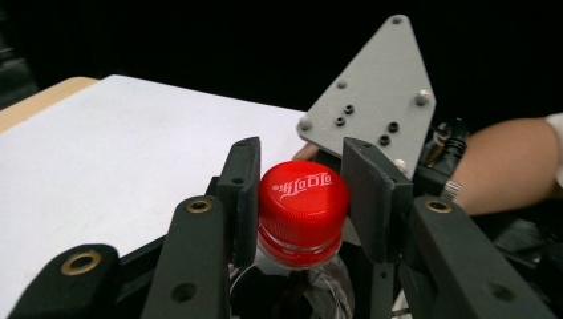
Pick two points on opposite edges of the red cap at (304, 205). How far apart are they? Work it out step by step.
Actual size ≈ 4.0 cm
Endpoints: (304, 161), (304, 266)
Size in the image = 266 − 161 = 105 px
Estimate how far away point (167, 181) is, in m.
0.368
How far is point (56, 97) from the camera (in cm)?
50.6
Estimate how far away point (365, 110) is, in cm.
15.6
